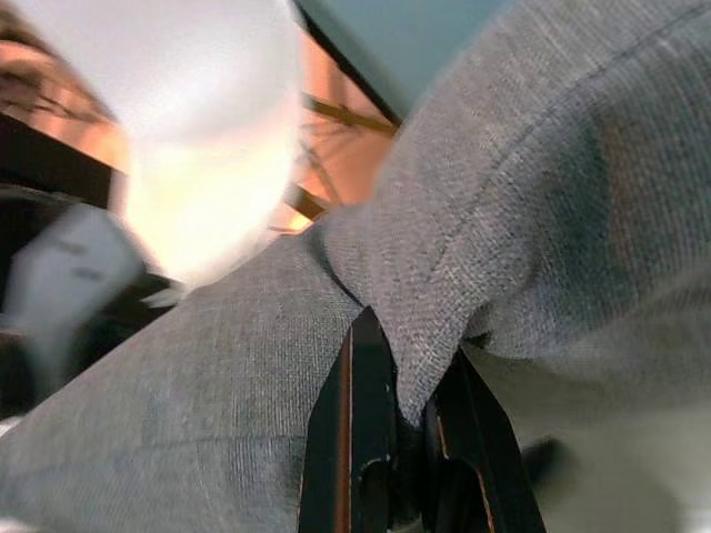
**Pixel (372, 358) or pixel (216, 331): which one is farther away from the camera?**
pixel (216, 331)

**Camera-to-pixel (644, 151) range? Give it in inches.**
2.5 inches

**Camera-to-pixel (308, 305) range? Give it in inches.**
4.5 inches

